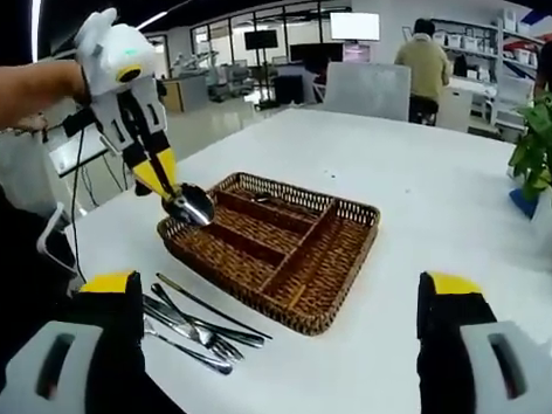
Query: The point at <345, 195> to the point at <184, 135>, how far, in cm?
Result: 351.2 centimeters
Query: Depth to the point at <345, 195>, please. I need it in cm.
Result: 56.8 centimeters
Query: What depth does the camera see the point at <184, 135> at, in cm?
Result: 351.5 centimeters
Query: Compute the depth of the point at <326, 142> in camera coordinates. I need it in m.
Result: 0.832 meters
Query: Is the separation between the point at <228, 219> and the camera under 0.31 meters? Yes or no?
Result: no
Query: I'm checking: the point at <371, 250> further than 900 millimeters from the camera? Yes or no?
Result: no
